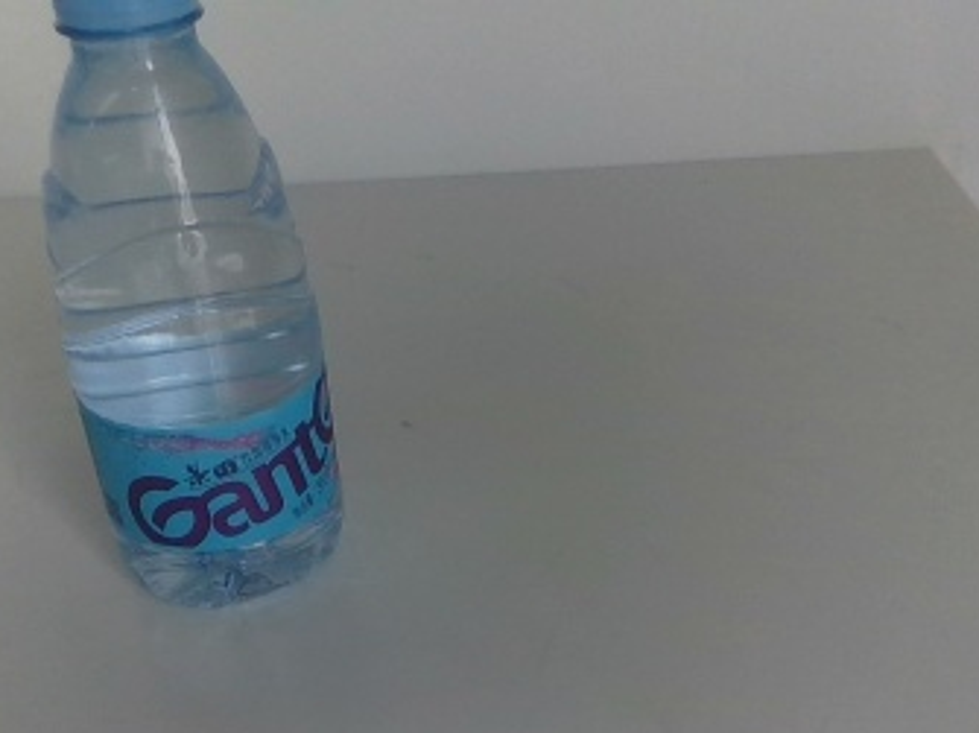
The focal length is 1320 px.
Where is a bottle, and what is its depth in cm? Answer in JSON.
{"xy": [173, 243], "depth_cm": 31.3}
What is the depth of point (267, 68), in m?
0.603
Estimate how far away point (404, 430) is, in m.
0.440
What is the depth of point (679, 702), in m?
0.323
